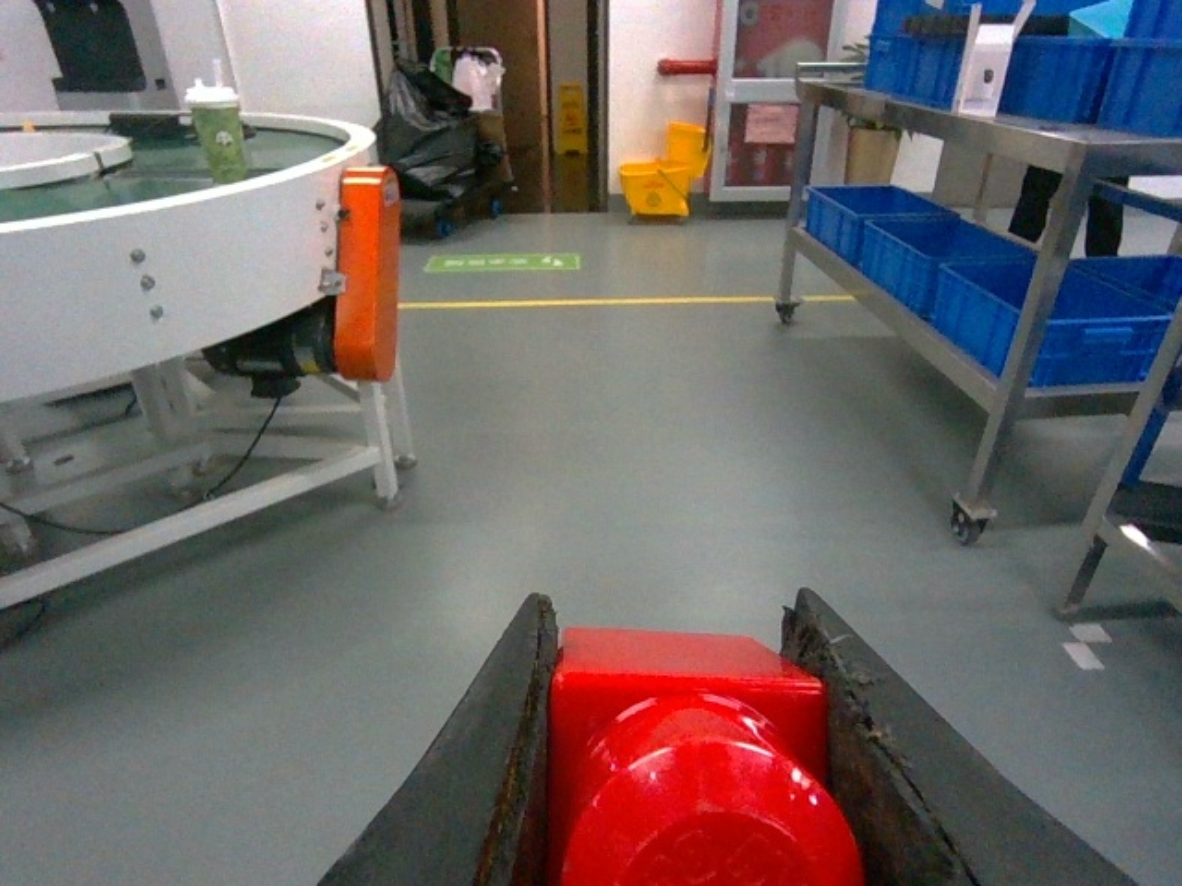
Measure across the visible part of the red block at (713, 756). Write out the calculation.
Physical size: about 3.1 cm
Edges: (551, 756), (826, 756)
Apparent size = 826 - 551 = 275 px
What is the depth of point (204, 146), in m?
1.37
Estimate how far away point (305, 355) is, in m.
1.54
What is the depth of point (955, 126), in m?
1.76
